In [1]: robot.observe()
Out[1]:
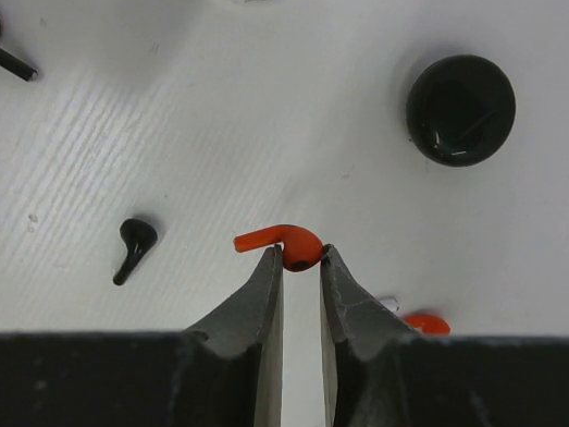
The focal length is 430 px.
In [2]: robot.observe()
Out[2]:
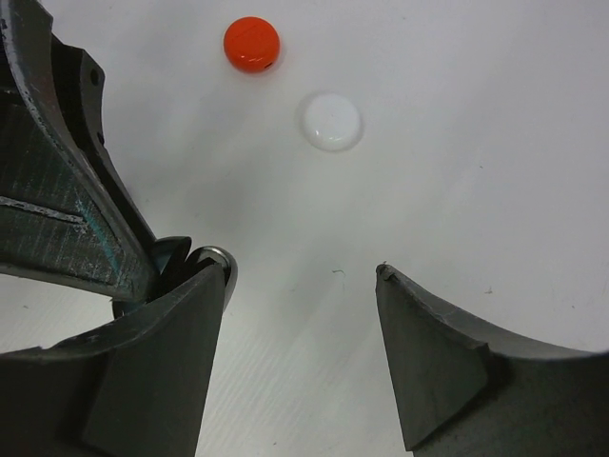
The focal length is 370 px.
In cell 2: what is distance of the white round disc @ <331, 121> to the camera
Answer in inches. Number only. 12.0
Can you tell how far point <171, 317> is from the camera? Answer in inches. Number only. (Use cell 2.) 3.6
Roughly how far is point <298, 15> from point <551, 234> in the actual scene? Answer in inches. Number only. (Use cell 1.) 6.7
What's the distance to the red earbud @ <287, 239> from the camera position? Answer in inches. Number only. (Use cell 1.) 5.7
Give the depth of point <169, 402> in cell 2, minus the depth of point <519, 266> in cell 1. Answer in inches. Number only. -5.1
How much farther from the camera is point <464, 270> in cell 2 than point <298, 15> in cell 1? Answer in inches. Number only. 4.9
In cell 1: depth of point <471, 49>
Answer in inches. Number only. 7.5
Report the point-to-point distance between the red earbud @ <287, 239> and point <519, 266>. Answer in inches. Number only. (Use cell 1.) 5.8
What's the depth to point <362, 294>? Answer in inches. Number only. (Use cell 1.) 3.9
